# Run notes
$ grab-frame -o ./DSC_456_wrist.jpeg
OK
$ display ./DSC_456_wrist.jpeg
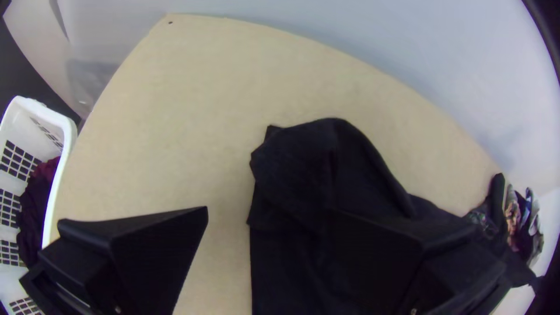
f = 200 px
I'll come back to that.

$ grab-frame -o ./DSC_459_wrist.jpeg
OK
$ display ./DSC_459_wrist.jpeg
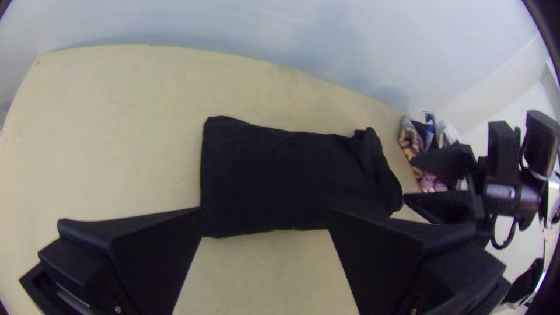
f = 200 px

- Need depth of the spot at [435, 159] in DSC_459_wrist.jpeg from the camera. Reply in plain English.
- Estimated at 19.3 centimeters.
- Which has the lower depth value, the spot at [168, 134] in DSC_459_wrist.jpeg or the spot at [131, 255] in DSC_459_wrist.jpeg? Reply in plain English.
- the spot at [131, 255] in DSC_459_wrist.jpeg
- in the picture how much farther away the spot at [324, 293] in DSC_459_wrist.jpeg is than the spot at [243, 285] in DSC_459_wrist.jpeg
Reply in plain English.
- The spot at [324, 293] in DSC_459_wrist.jpeg is farther by 3.4 centimeters.
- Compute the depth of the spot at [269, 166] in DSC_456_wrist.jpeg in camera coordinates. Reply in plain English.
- Roughly 17.3 centimeters from the viewpoint.
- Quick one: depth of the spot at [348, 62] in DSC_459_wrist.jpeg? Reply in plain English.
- Around 43.7 centimeters.
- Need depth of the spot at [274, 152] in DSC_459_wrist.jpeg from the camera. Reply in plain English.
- I'd say 25.2 centimeters.
